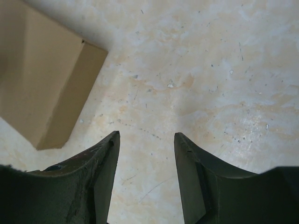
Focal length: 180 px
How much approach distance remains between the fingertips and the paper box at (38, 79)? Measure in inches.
5.4

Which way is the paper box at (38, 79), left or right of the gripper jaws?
left

